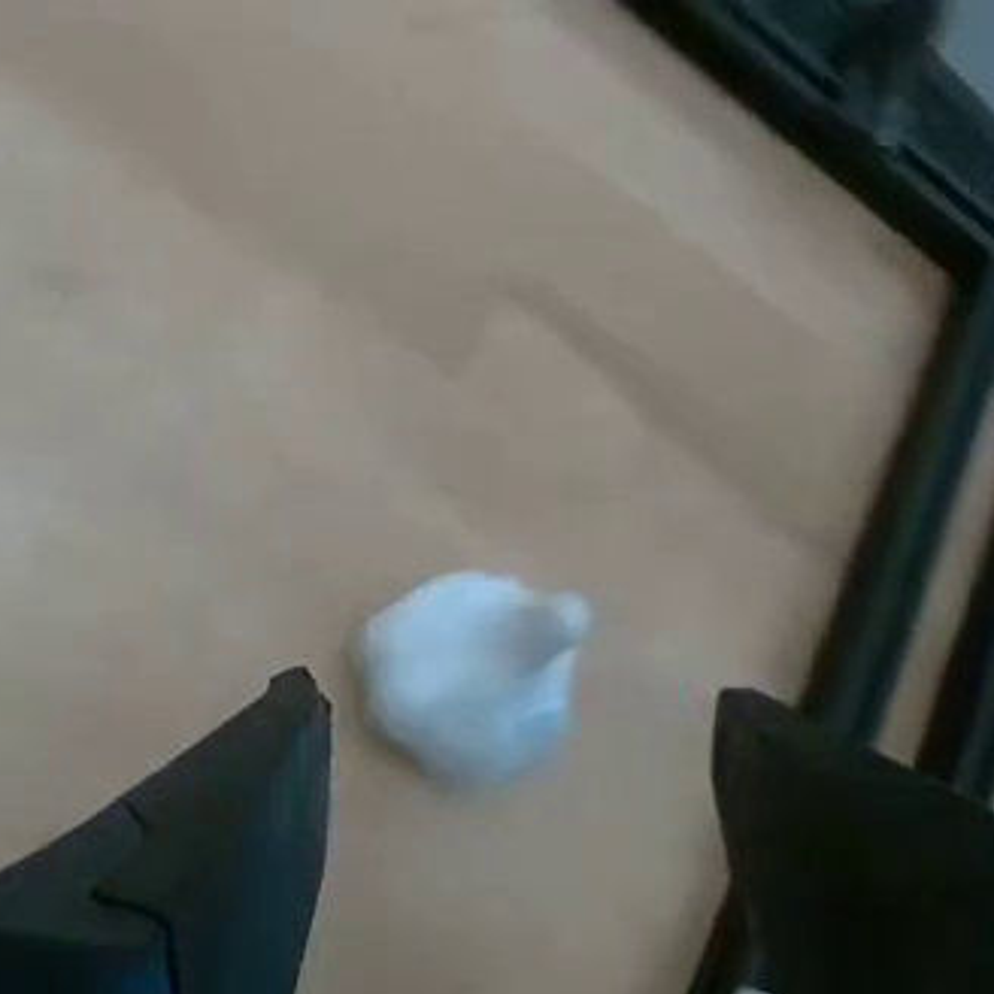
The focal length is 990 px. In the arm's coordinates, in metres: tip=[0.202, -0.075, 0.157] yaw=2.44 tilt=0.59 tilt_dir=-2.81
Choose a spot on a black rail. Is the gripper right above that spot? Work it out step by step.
Black rail: at (916, 519)
Where the gripper would land: (279, 697)
Error right in the image ≈ 0.222 m
Error up in the image ≈ 0.062 m
Image right, in the arm's axes = (cos(yaw), sin(yaw)) = (cos(2.44), sin(2.44)) = (-0.764, 0.645)
Image up, in the arm's axes = (-sin(yaw), cos(yaw)) = (-0.645, -0.764)
Move = error right × image right + error up × image up = 0.222 × (-0.764, 0.645) + 0.062 × (-0.645, -0.764) = (-0.210, 0.096) m
New position = tip + move = (0.202, -0.075) + (-0.210, 0.096) = (-0.008, 0.021) m
Length of the move = √((-0.210)² + 0.096²) = 0.231 m
Lined up (within 0.02 m)? 0.231 ≥ 0.02, so no
